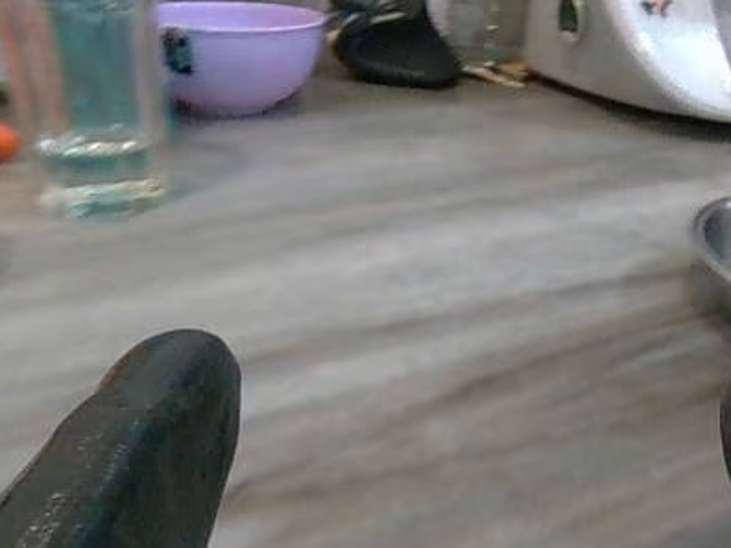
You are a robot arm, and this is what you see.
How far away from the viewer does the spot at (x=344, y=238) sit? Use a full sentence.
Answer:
The spot at (x=344, y=238) lies at roughly 355 mm from the camera.
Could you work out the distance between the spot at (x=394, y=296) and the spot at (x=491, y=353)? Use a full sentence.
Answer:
The distance separating the spot at (x=394, y=296) and the spot at (x=491, y=353) is roughly 55 mm.
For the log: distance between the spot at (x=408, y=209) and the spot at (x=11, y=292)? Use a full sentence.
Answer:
The direct distance between the spot at (x=408, y=209) and the spot at (x=11, y=292) works out to 189 mm.
